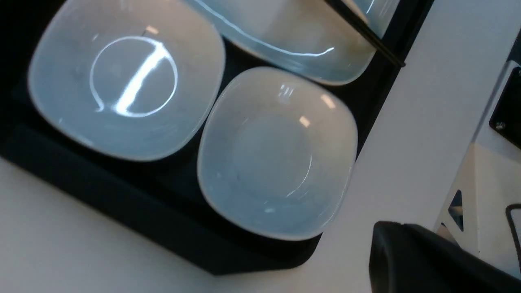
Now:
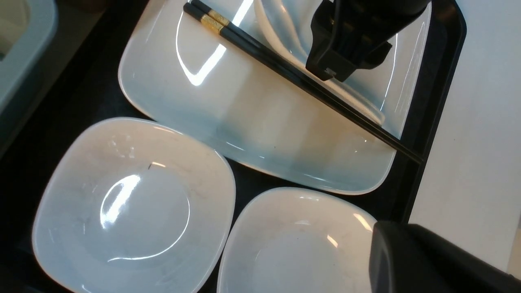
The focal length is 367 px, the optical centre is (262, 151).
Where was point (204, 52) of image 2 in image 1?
out of view
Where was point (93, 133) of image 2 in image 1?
out of view
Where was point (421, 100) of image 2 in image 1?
[407, 10]
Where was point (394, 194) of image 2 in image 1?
[368, 94]
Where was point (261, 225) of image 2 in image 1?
[245, 100]
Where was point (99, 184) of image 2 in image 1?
[92, 43]
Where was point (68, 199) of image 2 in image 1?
[62, 50]
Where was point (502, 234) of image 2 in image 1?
[459, 142]
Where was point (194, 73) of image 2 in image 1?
out of view
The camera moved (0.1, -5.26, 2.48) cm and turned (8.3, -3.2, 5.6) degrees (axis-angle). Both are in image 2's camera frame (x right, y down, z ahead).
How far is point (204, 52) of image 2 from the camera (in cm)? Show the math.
Match in image 1: out of view, so can't triangulate
Estimated depth ≈ 31.3 cm
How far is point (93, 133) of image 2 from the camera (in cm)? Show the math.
Match in image 1: out of view, so can't triangulate
Estimated depth ≈ 25.6 cm
